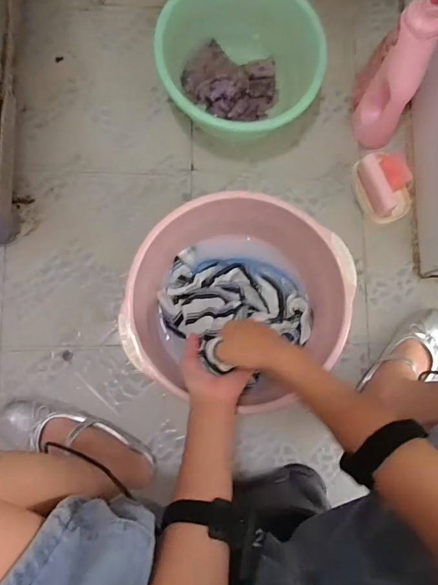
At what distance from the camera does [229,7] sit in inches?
28.77

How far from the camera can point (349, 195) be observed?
761 mm

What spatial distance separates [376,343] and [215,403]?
14.88 inches

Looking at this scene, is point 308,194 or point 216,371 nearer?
point 216,371

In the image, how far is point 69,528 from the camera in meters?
0.314

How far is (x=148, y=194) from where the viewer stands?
74.0 centimetres

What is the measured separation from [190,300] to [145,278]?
86 millimetres

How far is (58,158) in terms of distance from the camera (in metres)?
0.734

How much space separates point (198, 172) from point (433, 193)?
1.313 feet

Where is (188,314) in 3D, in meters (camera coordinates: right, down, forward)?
(-0.046, 0.035, 0.635)

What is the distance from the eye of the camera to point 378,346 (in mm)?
723

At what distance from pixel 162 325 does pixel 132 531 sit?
38.0 cm

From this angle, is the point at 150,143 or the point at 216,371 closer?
the point at 216,371

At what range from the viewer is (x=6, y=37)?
676mm

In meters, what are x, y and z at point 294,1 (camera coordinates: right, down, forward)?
(0.119, -0.451, 0.683)

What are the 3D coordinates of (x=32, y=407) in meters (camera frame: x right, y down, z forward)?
(-0.276, 0.172, 0.623)

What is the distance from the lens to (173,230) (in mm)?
644

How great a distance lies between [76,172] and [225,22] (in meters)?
0.359

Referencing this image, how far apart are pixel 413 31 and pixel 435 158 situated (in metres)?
0.188

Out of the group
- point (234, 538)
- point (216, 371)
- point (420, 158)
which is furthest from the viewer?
point (420, 158)

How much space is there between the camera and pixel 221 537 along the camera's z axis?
1.270 feet

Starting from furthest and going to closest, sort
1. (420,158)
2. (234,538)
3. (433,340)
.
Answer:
1. (420,158)
2. (433,340)
3. (234,538)

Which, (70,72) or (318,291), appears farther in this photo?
(70,72)
